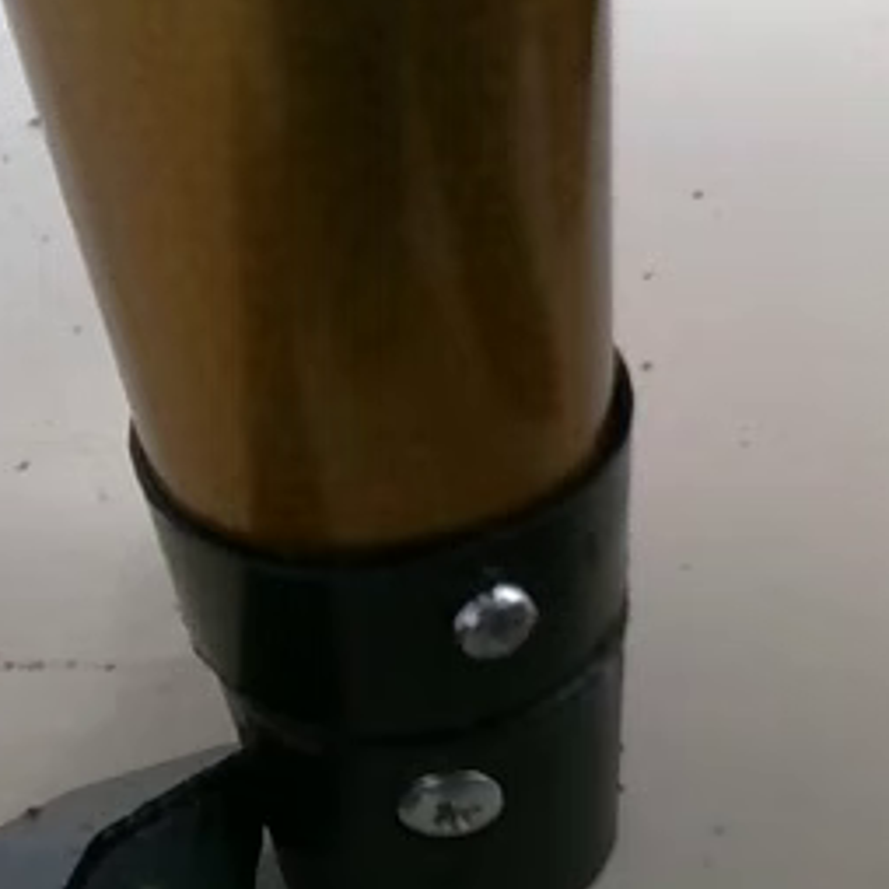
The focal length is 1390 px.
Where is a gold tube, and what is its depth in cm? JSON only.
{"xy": [313, 22], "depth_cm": 5.8}
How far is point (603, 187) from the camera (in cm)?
7.5
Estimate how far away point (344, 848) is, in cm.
9.5
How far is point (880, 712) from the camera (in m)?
0.118
